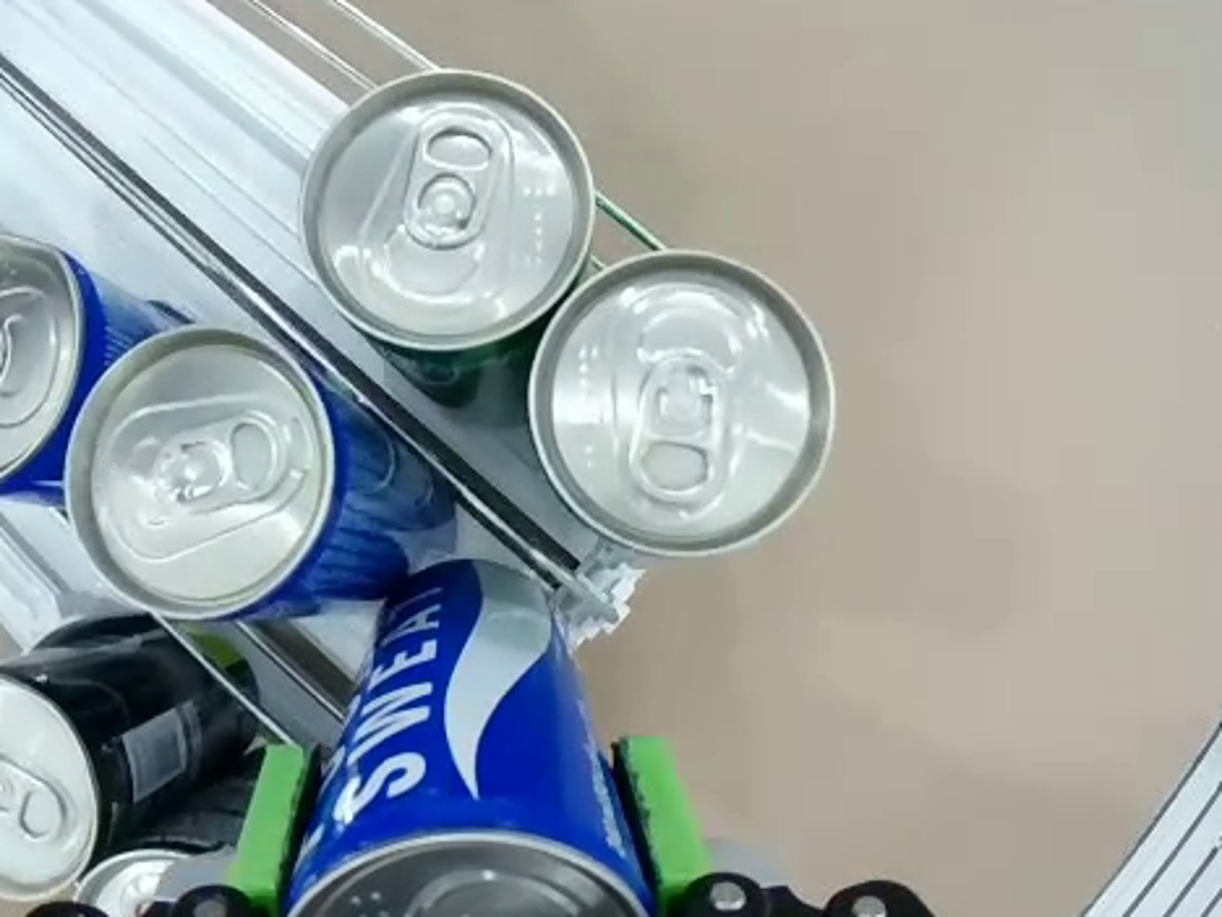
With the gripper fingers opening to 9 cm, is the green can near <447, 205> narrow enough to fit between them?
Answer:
Yes.
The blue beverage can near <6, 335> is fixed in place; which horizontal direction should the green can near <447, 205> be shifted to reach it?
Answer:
left
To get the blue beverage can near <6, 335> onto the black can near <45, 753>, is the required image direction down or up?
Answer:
down
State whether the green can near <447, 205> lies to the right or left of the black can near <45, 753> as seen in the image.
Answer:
right
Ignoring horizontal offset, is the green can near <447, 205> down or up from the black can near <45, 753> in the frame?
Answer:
up
